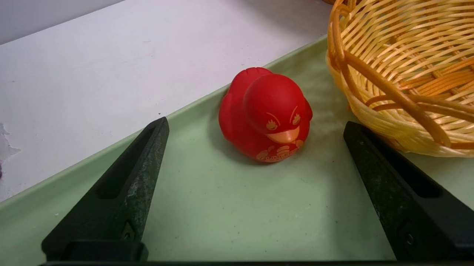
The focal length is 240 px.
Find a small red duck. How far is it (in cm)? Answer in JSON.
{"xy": [265, 113], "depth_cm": 10.3}
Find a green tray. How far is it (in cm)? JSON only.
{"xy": [239, 210], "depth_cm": 11.1}
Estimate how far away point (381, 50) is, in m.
0.140
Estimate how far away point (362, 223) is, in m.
0.105
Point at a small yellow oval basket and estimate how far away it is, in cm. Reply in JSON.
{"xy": [400, 58], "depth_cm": 13.7}
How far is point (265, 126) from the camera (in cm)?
10.6
